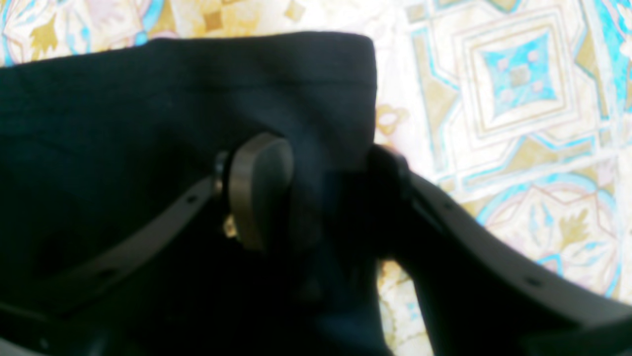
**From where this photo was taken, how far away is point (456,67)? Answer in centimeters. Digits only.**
10.9

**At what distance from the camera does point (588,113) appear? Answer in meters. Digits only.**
0.113

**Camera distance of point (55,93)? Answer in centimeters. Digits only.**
9.6

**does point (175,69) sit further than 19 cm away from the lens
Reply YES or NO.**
NO

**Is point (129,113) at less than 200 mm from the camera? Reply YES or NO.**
YES

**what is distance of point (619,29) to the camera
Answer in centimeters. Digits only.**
10.8

